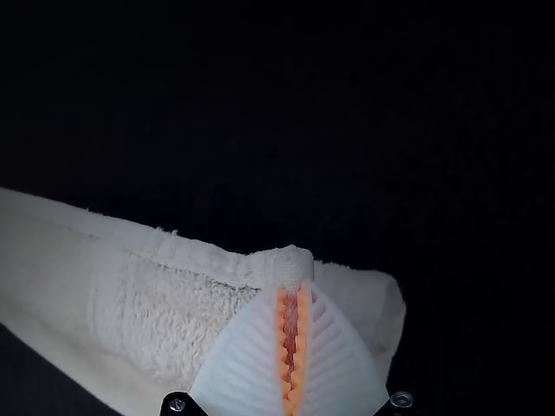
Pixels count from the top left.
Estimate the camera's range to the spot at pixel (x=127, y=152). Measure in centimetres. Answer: 30.7
